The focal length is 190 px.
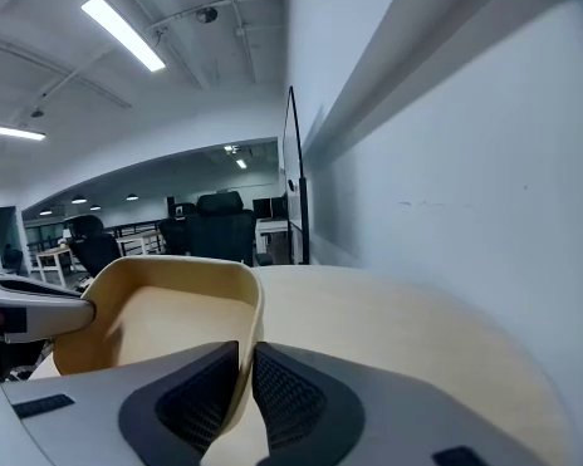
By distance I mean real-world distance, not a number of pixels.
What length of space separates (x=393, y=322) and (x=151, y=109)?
14.469 feet

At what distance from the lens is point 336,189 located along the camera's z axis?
1.53 m

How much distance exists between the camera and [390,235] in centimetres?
82.5

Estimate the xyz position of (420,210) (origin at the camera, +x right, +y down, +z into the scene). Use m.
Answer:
(0.452, -0.082, 0.626)

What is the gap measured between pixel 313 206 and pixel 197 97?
2.86 metres

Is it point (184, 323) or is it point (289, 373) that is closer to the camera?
point (289, 373)

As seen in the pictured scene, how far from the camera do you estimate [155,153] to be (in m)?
2.76

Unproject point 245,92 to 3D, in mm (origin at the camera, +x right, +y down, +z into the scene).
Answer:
(-692, -2505, 2866)

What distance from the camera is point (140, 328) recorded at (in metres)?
0.11

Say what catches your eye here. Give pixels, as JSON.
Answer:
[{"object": "white wall", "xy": [478, 175]}]

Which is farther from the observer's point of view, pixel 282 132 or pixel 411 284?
pixel 282 132

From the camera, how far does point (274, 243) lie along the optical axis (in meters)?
3.59

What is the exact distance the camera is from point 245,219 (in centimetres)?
134.5

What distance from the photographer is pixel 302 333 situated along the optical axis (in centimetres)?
37.1

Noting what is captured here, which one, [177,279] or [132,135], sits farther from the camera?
[132,135]

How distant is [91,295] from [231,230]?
125.2 centimetres

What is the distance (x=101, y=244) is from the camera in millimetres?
853
